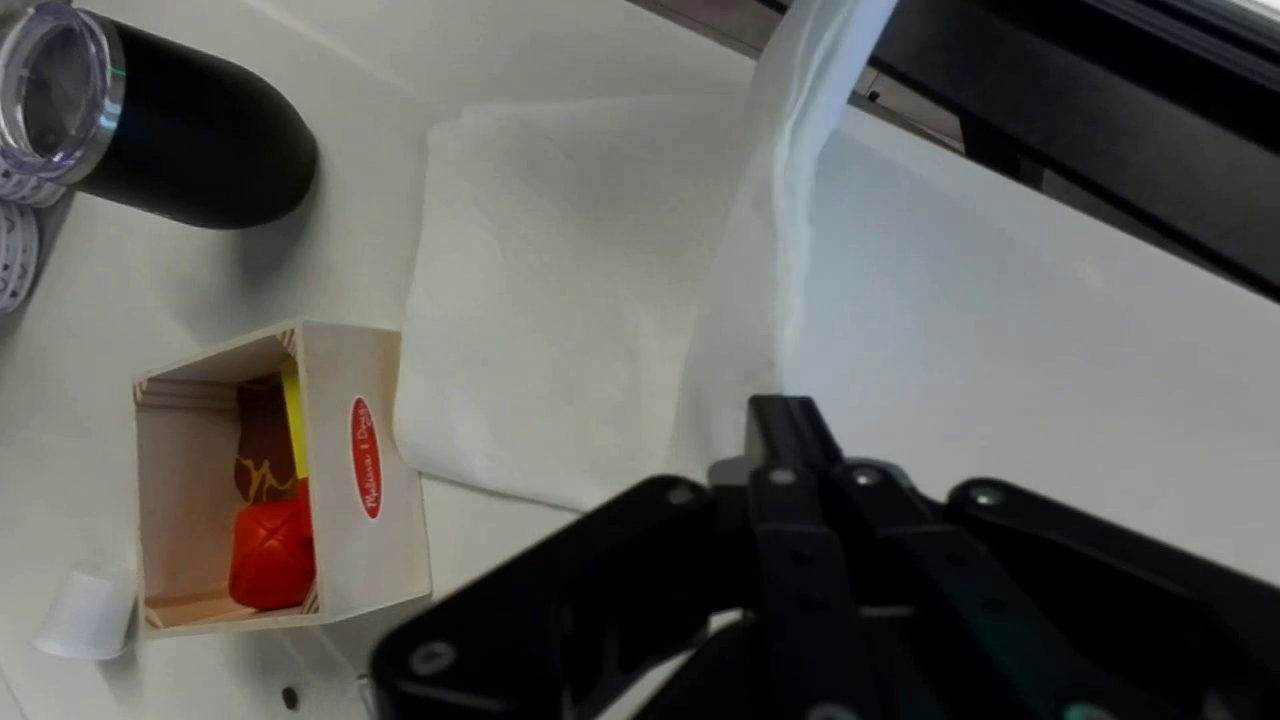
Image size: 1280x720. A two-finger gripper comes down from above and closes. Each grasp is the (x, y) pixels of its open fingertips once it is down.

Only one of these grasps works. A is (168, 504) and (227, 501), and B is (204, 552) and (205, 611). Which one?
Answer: A

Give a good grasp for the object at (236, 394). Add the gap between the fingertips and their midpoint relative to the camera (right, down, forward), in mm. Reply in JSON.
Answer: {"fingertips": [[275, 567], [276, 660]], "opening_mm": 44, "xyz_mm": [-179, 122, 356]}

